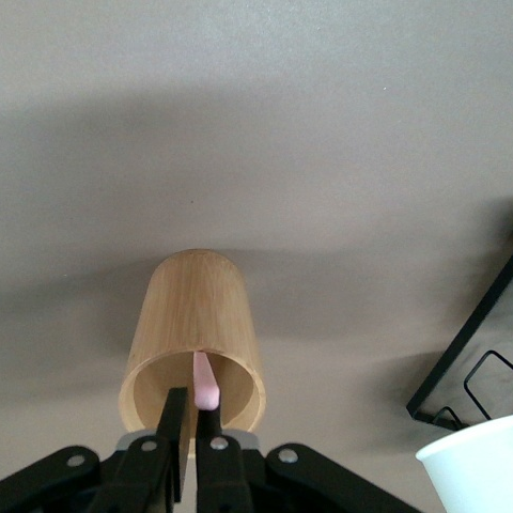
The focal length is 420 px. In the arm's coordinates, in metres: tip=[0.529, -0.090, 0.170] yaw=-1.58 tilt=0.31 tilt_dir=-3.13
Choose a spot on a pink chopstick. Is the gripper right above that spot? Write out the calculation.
Pink chopstick: pixel (205, 384)
Where the gripper would land: (197, 367)
Error right in the picture ~ 0.004 m
Error up in the picture ~ 0.011 m (measured parallel to the ground, though from here the point appears below the landing spot)
Picture right, in the arm's axes = (cos(yaw), sin(yaw)) = (cos(-1.58), sin(-1.58)) = (-0.009, -1.000)
Picture up, in the arm's axes = (-sin(yaw), cos(yaw)) = (1.000, -0.009)
Move = error right * picture right + error up * picture up = 0.004 * (-0.009, -1.000) + 0.011 * (1.000, -0.009) = (0.011, -0.004) m
New position = tip + move = (0.529, -0.090) + (0.011, -0.004) = (0.540, -0.094) m
Distance to move = sqrt(0.011**2 + (-0.004)**2) = 0.012 m
Lined up (within 0.02 m)? 0.012 < 0.02, so yes
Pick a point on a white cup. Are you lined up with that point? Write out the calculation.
White cup: pixel (504, 466)
Where the gripper would land: (197, 367)
Error right in the picture ~ 0.197 m
Error up in the picture ~ -0.116 m
Picture right, in the arm's axes = (cos(yaw), sin(yaw)) = (cos(-1.58), sin(-1.58)) = (-0.009, -1.000)
Picture up, in the arm's axes = (-sin(yaw), cos(yaw)) = (1.000, -0.009)
Move = error right * picture right + error up * picture up = 0.197 * (-0.009, -1.000) + (-0.116) * (1.000, -0.009) = (-0.118, -0.196) m
New position = tip + move = (0.529, -0.090) + (-0.118, -0.196) = (0.411, -0.286) m
Distance to move = sqrt((-0.118)**2 + (-0.196)**2) = 0.229 m
Lined up (within 0.02 m)? 0.229 >= 0.02, so no
